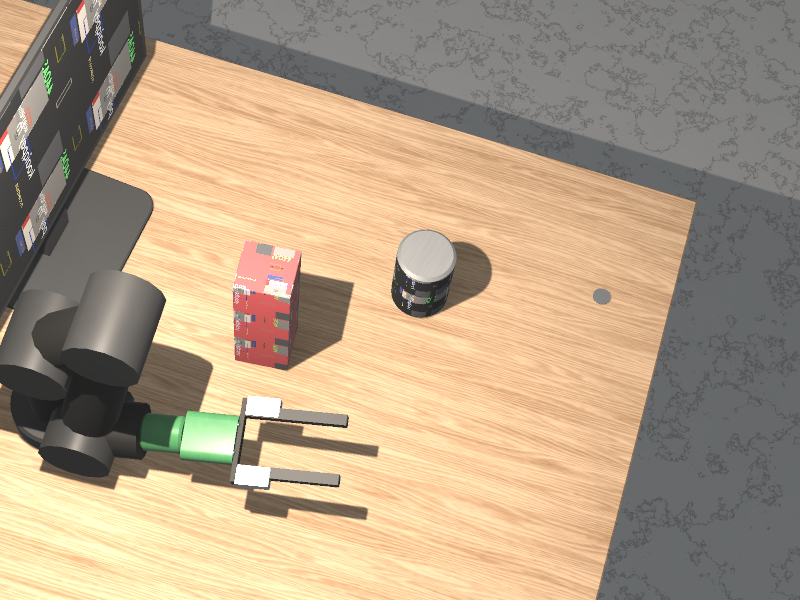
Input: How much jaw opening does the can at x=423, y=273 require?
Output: roughly 0.07 meters
